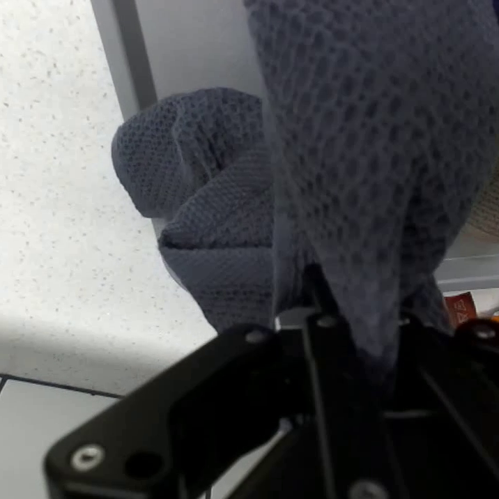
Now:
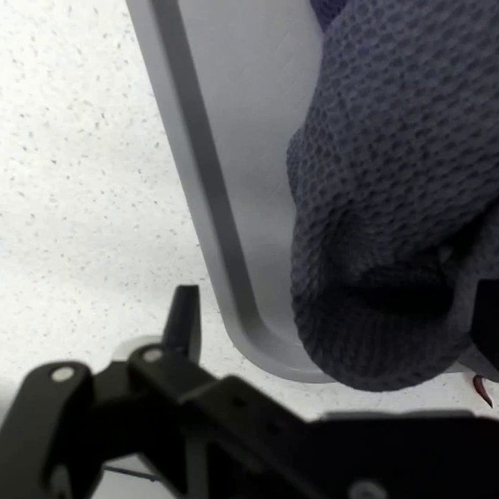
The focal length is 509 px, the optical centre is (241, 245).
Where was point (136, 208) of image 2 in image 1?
[84, 151]
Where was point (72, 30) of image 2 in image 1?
out of view
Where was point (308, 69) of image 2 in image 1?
[240, 38]
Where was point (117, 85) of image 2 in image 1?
[68, 38]
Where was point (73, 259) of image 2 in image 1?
[23, 195]
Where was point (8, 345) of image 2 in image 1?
out of view
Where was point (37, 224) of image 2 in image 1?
out of view
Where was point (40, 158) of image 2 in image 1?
out of view
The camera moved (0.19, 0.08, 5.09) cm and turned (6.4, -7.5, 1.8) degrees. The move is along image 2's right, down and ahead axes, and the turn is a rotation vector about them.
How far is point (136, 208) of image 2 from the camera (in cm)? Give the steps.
In image 1: (84, 151)
Lens distortion: small
Corrected for the turn = (84, 151) rotated by (-6.4, 7.5, -1.8) degrees = (154, 215)
Parallax in x = 154 - 136 = 18 px
Pixels from centre = 154 - 241 = -87 px
Depth = (focal length * move right - pixels from centre * move ahead) / parallax = (509 * 0.19 - (-87) * 5.09) / 18 = (96.71 - (-442.83)) / 18 = 539.54 / 18 = 30.0 cm
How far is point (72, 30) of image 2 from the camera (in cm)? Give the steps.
In image 1: out of view, so can't triangulate
Depth ≈ 25.8 cm
